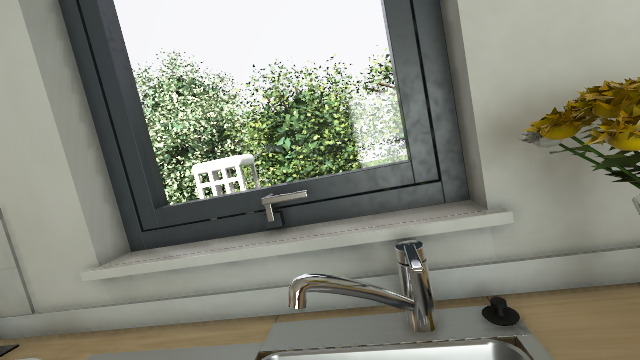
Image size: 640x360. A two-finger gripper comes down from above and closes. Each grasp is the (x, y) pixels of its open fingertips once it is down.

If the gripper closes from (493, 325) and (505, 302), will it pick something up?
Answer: No

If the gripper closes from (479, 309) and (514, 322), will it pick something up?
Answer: No

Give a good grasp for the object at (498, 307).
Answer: [[476, 313], [525, 315]]

